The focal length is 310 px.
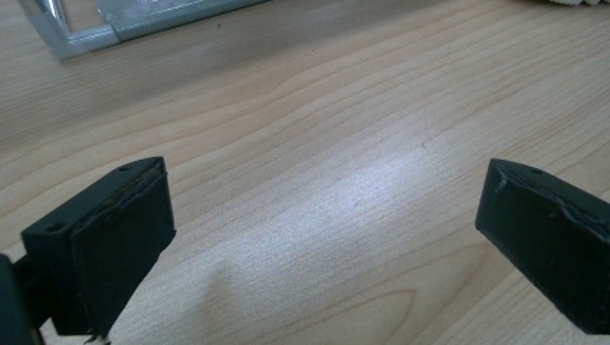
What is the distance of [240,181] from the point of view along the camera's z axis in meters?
0.14

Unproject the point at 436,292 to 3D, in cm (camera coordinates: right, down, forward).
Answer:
(5.2, 4.7, 12.2)

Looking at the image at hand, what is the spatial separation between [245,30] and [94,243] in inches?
6.90

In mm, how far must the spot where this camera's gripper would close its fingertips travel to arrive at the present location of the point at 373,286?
48

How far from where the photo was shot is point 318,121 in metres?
0.16

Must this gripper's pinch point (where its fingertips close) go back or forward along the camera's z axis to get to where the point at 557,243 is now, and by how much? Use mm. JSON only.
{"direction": "back", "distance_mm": 45}

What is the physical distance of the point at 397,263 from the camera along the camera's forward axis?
5.03 inches

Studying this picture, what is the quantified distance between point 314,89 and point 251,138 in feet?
0.16

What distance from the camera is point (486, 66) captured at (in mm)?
192

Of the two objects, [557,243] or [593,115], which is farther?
[593,115]

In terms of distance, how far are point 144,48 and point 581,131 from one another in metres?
0.25

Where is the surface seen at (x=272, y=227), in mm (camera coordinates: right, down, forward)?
(-14, 24, 134)

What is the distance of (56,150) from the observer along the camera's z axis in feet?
0.49

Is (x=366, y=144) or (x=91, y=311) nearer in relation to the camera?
(x=91, y=311)

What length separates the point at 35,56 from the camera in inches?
7.07

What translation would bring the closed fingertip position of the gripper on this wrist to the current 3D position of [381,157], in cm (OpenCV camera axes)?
(2.8, -1.0, 4.3)

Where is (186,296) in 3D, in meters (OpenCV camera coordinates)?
(-0.045, 0.047, 0.118)

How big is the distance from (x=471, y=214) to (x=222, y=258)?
0.11 metres

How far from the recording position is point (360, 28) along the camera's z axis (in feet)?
0.68

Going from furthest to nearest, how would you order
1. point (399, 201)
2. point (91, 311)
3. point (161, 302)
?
point (399, 201)
point (161, 302)
point (91, 311)

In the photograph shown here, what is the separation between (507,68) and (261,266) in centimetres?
18.9

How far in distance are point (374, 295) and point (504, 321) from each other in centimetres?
4.9

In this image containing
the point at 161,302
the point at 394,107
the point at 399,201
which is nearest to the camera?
the point at 161,302

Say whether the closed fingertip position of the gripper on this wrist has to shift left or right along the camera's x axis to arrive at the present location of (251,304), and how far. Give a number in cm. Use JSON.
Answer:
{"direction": "left", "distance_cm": 3.0}

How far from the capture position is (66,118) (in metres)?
0.16

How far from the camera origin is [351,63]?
0.618 ft
